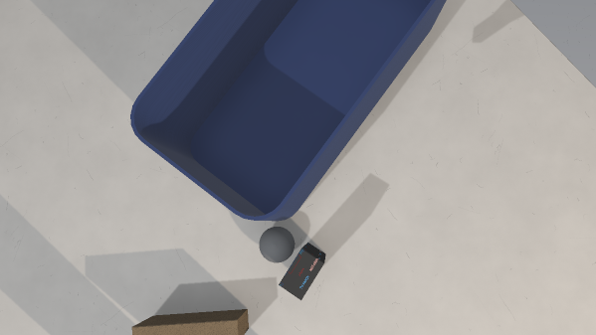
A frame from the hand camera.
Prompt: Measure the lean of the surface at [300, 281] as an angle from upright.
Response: 90 deg.

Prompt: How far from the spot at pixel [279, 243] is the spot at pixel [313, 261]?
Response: 3 inches.

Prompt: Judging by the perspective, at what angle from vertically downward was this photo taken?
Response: 9 deg.

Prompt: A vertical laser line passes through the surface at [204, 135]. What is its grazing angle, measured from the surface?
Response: 90 deg.

